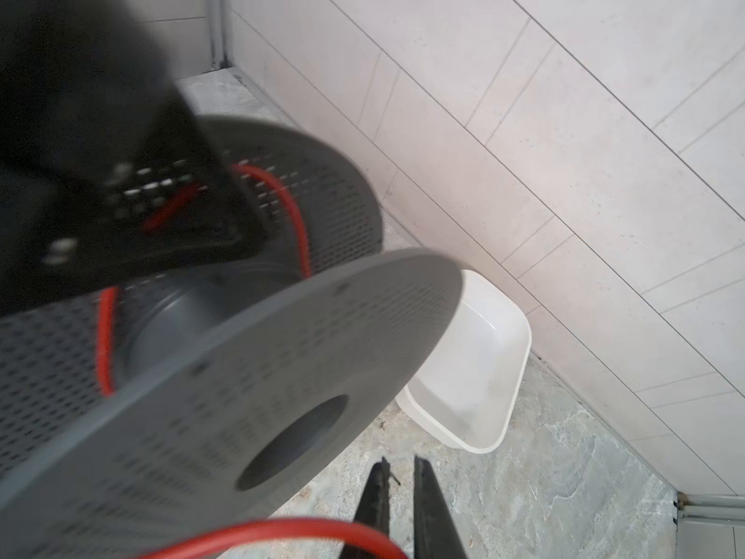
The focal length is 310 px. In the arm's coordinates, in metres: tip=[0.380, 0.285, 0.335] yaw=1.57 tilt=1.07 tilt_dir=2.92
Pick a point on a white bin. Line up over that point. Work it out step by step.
White bin: pixel (460, 394)
Where the gripper would land: (289, 506)
Error right in the picture ≈ 0.226 m
Error up in the picture ≈ 0.135 m
Picture right, in the arm's axes = (cos(yaw), sin(yaw)) = (cos(1.57), sin(1.57)) = (0.001, 1.000)
Picture up, in the arm's axes = (-sin(yaw), cos(yaw)) = (-1.000, 0.001)
Move = error right × picture right + error up × picture up = 0.226 × (0.001, 1.000) + 0.135 × (-1.000, 0.001) = (-0.135, 0.226) m
Target = tip + move = (0.380, 0.285) + (-0.135, 0.226) = (0.245, 0.511) m
Length of the move = √((-0.135)² + 0.226²) = 0.263 m
Already lined up (within 0.02 m)? 0.263 ≥ 0.02, so no
